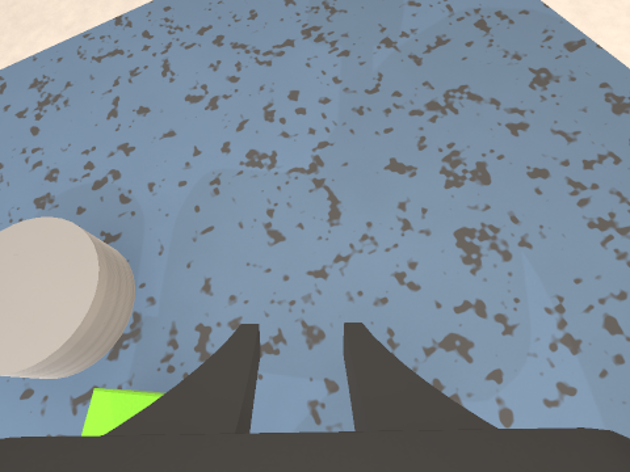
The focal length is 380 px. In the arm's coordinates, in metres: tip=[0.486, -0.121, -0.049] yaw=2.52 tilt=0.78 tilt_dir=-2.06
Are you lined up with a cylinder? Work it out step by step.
Cylinder: at (38, 302)
Going straight down, the gripper lands at: (306, 342)
Gap right in the picture ~ -0.093 m
Gap up in the picture ~ 0.013 m
Picture right, in the arm's axes = (cos(yaw), sin(yaw)) = (cos(2.52), sin(2.52)) = (-0.813, 0.582)
Picture up, in the arm's axes = (-sin(yaw), cos(yaw)) = (-0.582, -0.813)
Move = gap right * picture right + gap up * picture up = -0.093 * (-0.813, 0.582) + 0.013 * (-0.582, -0.813) = (0.068, -0.065) m
New position = tip + move = (0.486, -0.121) + (0.068, -0.065) = (0.554, -0.186) m
Distance to move = sqrt(0.068**2 + (-0.065)**2) = 0.094 m
Lined up (within 0.02 m)? 0.094 >= 0.02, so no
